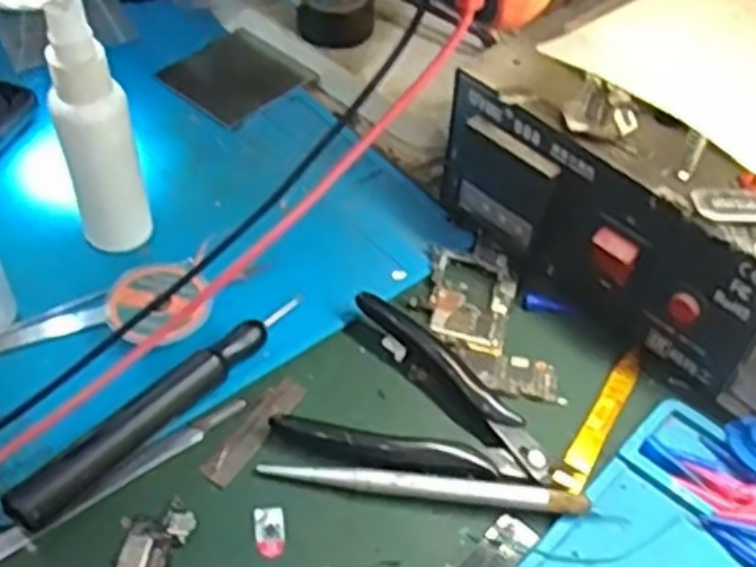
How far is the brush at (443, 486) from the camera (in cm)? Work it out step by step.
Edge pixels: (255, 469), (589, 503)
Actual size across the view ~ 13.2 cm
Apparent size = sqrt((589 - 255)**2 + (503 - 469)**2) = 336 px
Focal length ~ 890 px
Depth = focal length * actual size / apparent size = 890 * 13.2 / 336 = 35.0 cm
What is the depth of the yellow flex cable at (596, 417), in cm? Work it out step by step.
Edge pixels: (638, 352), (565, 487)
Actual size across the view ~ 6.5 cm
Apparent size = sqrt((638 - 565)**2 + (487 - 352)**2) = 153 px
Depth = focal length * actual size / apparent size = 890 * 6.5 / 153 = 37.8 cm
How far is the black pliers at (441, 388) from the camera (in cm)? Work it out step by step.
Edge pixels: (270, 421), (556, 484)
Actual size across the view ~ 12.1 cm
Apparent size = sqrt((556 - 270)**2 + (484 - 421)**2) = 293 px
Depth = focal length * actual size / apparent size = 890 * 12.1 / 293 = 36.8 cm
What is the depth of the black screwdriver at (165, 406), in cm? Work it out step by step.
Edge pixels: (11, 518), (299, 302)
Actual size across the view ~ 14.6 cm
Apparent size = sqrt((299 - 11)**2 + (518 - 302)**2) = 360 px
Depth = focal length * actual size / apparent size = 890 * 14.6 / 360 = 36.1 cm
